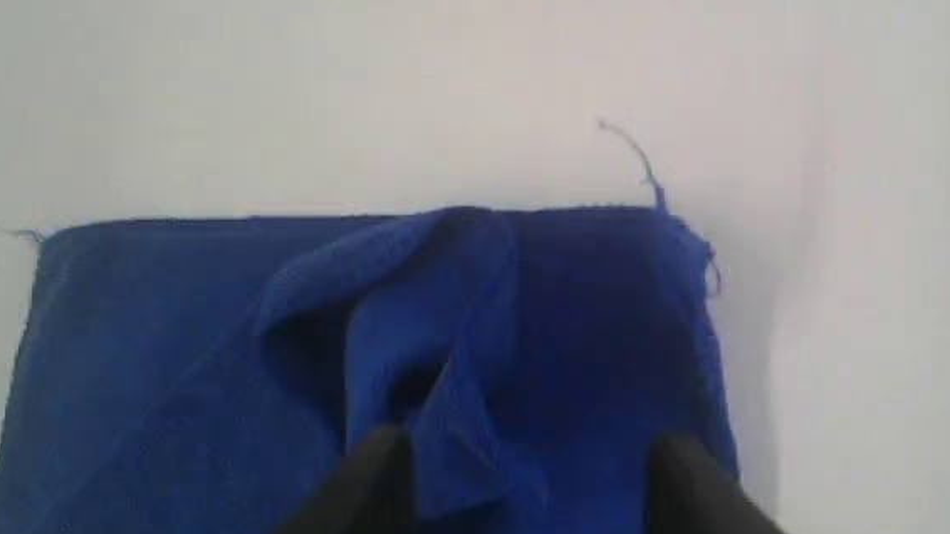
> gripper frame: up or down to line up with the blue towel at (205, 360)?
The gripper should go down.
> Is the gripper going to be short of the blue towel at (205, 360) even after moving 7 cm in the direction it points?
Yep
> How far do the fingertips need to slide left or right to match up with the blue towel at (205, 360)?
Around 4.0 in to the left.
